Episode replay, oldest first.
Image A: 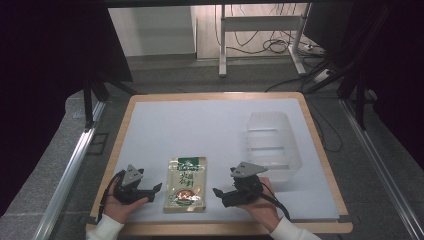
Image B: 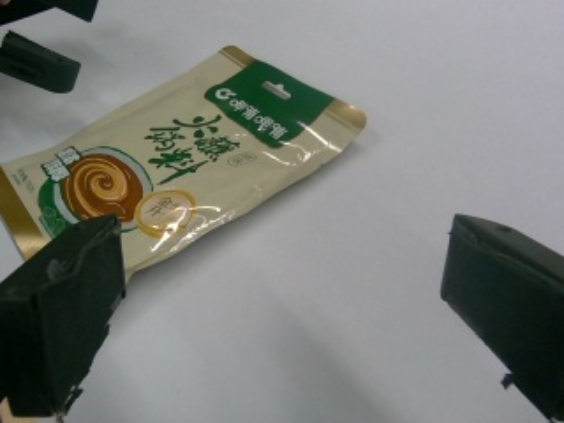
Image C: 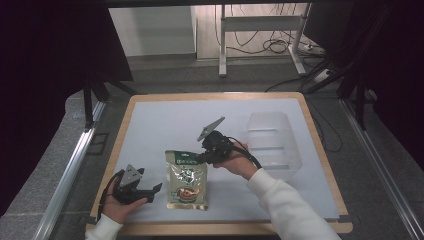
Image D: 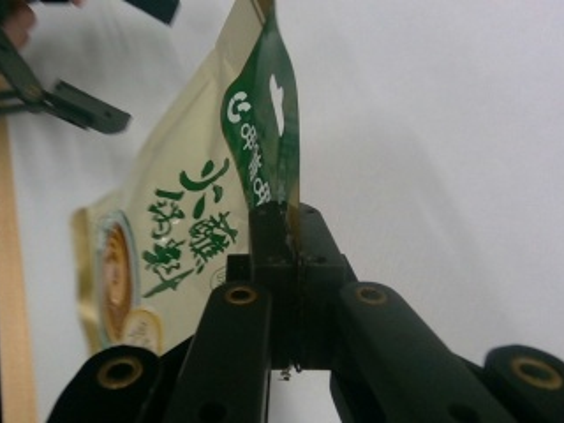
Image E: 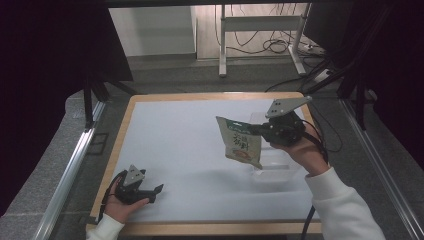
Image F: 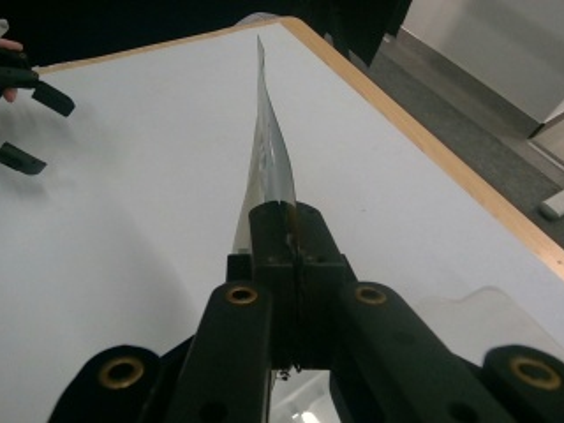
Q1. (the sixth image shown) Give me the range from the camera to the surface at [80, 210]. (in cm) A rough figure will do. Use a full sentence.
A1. From the look of it, the surface at [80, 210] is 36 centimetres from the camera.

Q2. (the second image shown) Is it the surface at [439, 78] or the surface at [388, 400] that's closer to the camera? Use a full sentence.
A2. Out of the surface at [439, 78] and the surface at [388, 400], closest to the camera is the surface at [388, 400].

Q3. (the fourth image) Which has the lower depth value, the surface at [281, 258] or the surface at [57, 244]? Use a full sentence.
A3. Between the surface at [281, 258] and the surface at [57, 244], the one that comes first in depth is the surface at [281, 258].

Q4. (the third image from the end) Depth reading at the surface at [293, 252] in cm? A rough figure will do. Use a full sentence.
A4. Relative to the camera, the surface at [293, 252] sits at a depth of 9 centimetres.

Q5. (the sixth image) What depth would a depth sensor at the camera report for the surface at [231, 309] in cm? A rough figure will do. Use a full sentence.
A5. Relative to the camera, the surface at [231, 309] sits at a depth of 7 centimetres.

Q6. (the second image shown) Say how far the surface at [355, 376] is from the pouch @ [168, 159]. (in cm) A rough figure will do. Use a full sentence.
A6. distance from the surface at [355, 376] to the pouch @ [168, 159] is roughly 14 centimetres

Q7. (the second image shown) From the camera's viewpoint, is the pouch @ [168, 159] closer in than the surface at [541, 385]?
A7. No

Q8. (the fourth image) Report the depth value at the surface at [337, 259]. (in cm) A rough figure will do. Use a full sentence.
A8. The camera sees the surface at [337, 259] at a depth of 8 centimetres.

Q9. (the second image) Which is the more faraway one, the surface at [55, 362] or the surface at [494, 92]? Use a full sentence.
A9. When the surface at [55, 362] and the surface at [494, 92] are compared by camera distance, the farther is the surface at [494, 92].

